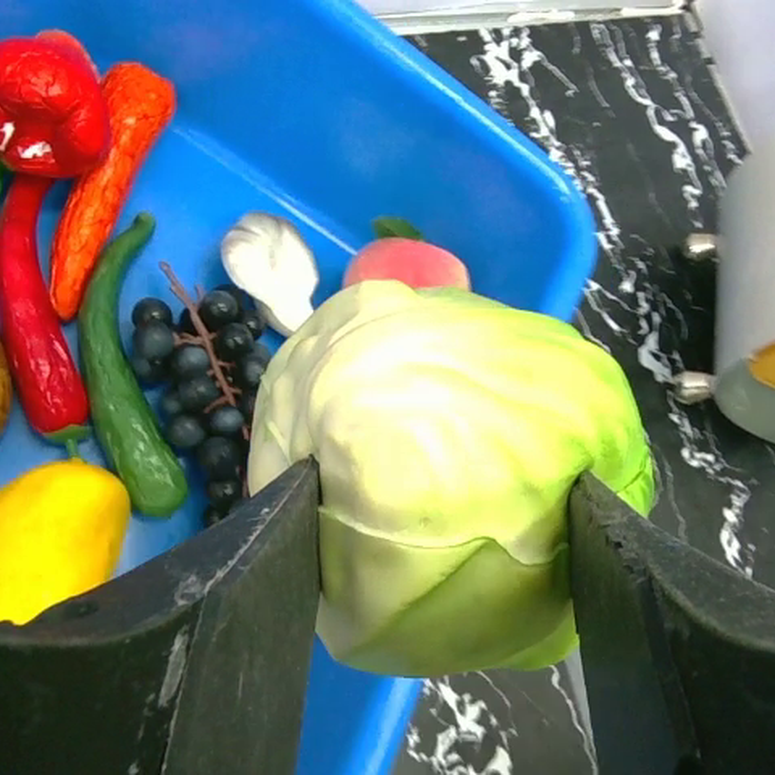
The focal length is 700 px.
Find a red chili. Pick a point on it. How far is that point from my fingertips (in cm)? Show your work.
Where the fingertips would meet: pixel (446, 482), depth ~ 14.9 cm
Red chili: pixel (52, 391), depth ~ 31.0 cm
Ahead = object depth - fingertip depth = 31.0 - 14.9 = 16.1 cm
Right of the fingertips ~ -17.9 cm
Down from the fingertips ~ -2.0 cm
Straight-line distance = sqrt(ahead**2 + right**2 + down**2) = sqrt(16.1**2 + (-17.9)**2 + (-2.0)**2) = 24.2 cm
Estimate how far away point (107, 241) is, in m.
0.35
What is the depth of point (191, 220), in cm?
38.4
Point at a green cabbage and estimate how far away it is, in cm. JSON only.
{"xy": [451, 402], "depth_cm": 13.2}
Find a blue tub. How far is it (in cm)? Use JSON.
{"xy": [328, 133], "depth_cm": 37.2}
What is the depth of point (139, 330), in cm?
32.9
